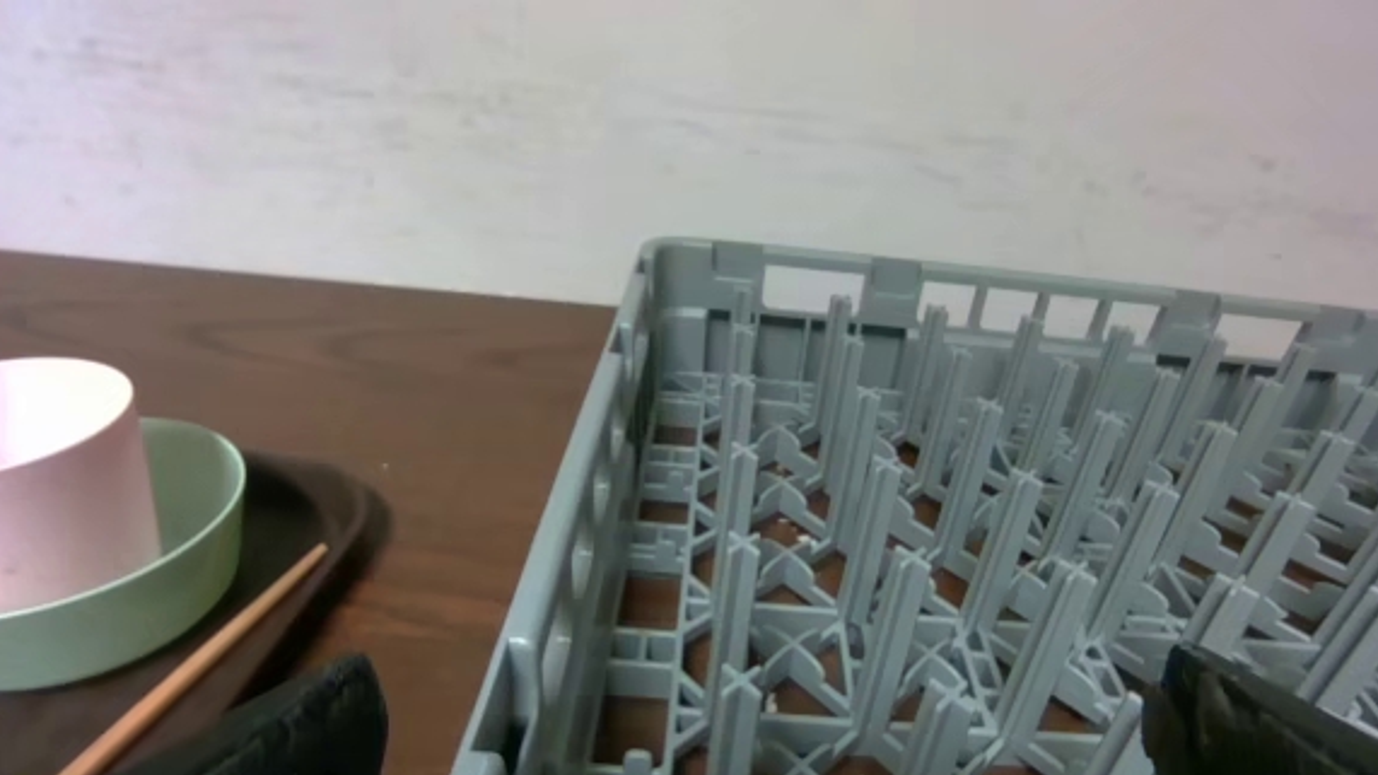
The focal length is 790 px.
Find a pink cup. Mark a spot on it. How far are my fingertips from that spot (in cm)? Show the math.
Where the fingertips would meet: pixel (751, 719), depth: about 9.5 cm
Pink cup: pixel (71, 496), depth: about 24.7 cm
Forward = object depth - fingertip depth = 24.7 - 9.5 = 15.2 cm
Right of the fingertips: about -21.7 cm
Down from the fingertips: about -1.4 cm
Total distance = sqrt(forward^2 + right^2 + down^2) = sqrt(15.2^2 + (-21.7)^2 + (-1.4)^2) = 26.5 cm
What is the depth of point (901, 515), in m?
0.391
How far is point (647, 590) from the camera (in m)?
0.332
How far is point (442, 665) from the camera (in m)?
0.297
